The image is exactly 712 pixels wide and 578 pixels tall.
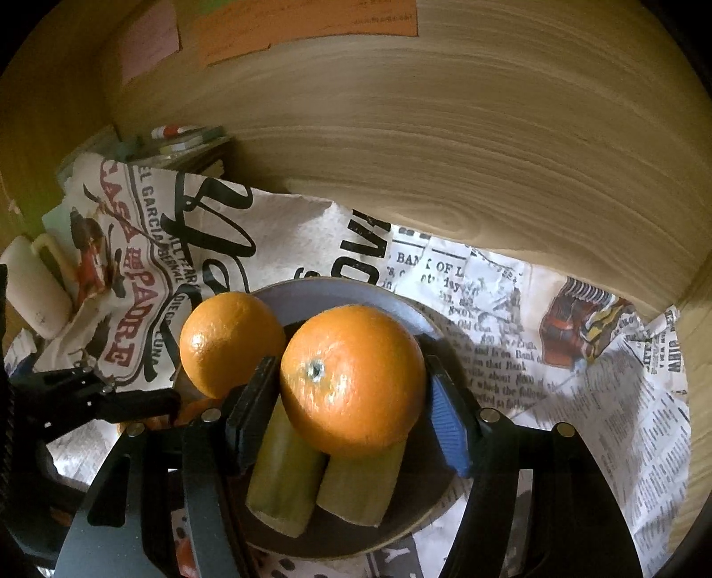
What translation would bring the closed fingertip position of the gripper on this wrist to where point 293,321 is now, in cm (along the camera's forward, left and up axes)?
(7.4, 4.2, 1.7)

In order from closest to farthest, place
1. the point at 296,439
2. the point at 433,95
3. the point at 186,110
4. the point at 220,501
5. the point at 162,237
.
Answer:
the point at 220,501
the point at 296,439
the point at 433,95
the point at 162,237
the point at 186,110

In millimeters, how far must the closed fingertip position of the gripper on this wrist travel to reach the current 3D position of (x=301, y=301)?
94

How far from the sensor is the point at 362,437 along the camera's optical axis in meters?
0.085

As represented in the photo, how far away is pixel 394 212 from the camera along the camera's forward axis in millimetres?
233

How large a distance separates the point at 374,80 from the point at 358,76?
0.041 feet

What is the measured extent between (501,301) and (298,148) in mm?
229

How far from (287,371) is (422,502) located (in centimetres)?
10.1

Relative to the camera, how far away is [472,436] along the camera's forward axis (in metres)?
0.065

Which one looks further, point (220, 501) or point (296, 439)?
point (296, 439)

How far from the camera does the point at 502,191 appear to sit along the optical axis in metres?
0.175

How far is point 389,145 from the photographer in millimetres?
189

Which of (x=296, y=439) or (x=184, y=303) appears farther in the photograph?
(x=184, y=303)

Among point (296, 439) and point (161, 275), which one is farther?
point (161, 275)

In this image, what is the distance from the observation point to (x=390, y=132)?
0.592 ft

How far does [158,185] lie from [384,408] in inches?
8.65

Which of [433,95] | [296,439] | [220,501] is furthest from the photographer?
[433,95]

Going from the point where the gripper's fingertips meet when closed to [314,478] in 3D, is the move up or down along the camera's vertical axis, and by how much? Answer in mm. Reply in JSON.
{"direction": "down", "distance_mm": 54}

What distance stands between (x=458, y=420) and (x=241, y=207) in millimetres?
200

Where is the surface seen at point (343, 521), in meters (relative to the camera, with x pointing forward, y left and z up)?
(0.111, 0.002, -0.122)

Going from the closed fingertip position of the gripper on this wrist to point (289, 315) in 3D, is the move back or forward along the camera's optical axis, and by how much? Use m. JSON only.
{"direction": "forward", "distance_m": 0.077}

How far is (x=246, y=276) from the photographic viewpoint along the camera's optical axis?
23.6 cm

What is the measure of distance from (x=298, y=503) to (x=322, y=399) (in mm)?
67

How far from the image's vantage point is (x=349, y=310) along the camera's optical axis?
4.23 inches

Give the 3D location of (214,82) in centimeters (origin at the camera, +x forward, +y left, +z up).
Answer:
(18.6, 13.1, 20.9)

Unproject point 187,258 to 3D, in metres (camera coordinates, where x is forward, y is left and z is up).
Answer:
(0.214, 0.143, 0.033)

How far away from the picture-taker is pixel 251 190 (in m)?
0.187
